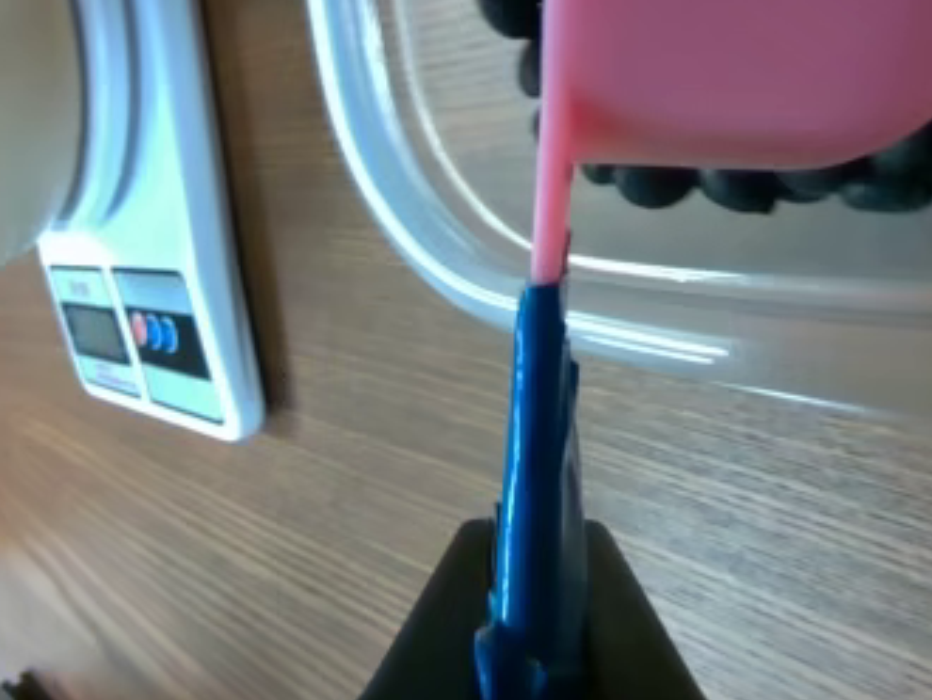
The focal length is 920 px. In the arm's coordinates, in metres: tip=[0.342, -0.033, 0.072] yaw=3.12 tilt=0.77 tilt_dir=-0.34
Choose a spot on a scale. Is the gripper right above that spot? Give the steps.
Scale: pixel (136, 244)
Going straight down, the gripper lands at: (879, 357)
Gap right in the picture ≈ -0.255 m
Gap up in the picture ≈ -0.019 m, after correcting for the viewing angle (in raw pixels, the point is above the landing spot)
Picture right, in the arm's axes = (cos(yaw), sin(yaw)) = (cos(3.12), sin(3.12)) = (-1.000, 0.022)
Picture up, in the arm's axes = (-sin(yaw), cos(yaw)) = (-0.022, -1.000)
Move = gap right × picture right + gap up × picture up = -0.255 × (-1.000, 0.022) + (-0.019) × (-0.022, -1.000) = (0.255, 0.013) m
New position = tip + move = (0.342, -0.033) + (0.255, 0.013) = (0.597, -0.020) m
Length of the move = √(0.255² + 0.013²) = 0.255 m
Lined up (within 0.02 m)? 0.255 ≥ 0.02, so no
